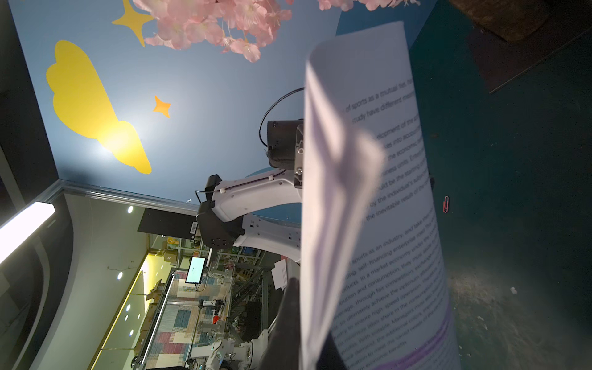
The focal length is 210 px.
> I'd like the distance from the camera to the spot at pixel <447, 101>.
42.8 centimetres
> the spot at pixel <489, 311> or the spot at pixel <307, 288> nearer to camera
the spot at pixel <307, 288>
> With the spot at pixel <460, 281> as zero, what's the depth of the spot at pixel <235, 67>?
26.3 centimetres
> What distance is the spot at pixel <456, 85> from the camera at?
41.6 centimetres
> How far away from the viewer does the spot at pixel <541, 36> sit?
30.1 centimetres
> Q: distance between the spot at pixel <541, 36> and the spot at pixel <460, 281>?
36.1 centimetres
